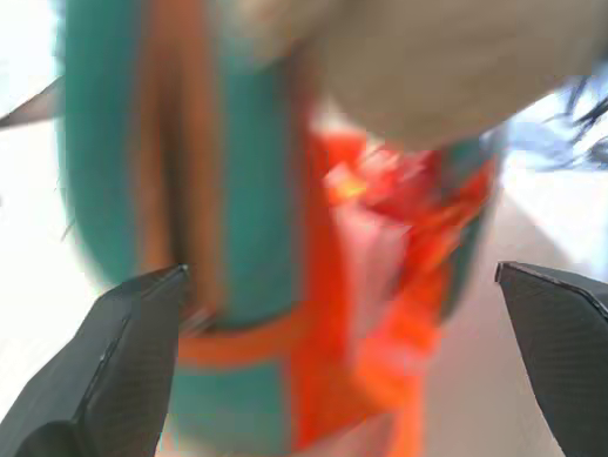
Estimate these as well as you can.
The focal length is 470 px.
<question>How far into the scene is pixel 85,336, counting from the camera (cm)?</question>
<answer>6.7</answer>
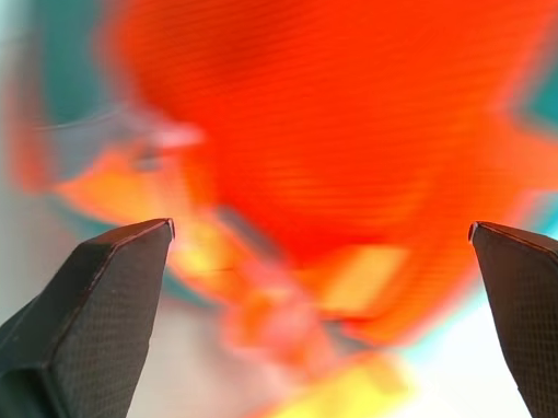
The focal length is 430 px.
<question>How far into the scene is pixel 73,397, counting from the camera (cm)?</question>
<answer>6.1</answer>
